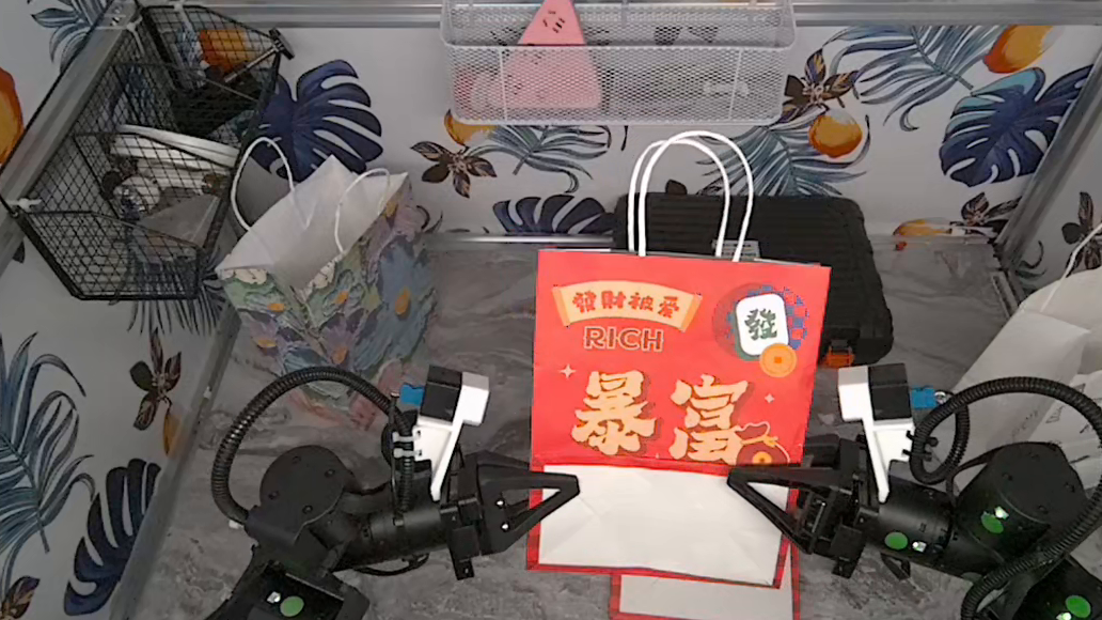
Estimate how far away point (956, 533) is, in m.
0.56
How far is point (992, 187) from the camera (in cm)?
120.4
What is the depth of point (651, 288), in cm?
57.6
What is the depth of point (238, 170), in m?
0.83
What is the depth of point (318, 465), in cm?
54.0
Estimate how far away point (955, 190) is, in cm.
121.3
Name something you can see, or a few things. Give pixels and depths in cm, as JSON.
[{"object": "floral paper bag", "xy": [336, 259], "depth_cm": 85.7}]
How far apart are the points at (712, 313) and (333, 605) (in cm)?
34.2
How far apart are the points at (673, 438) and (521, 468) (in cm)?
12.0
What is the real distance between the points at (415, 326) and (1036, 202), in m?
0.91
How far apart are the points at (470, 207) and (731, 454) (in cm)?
75.4
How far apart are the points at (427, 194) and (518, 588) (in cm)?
61.0
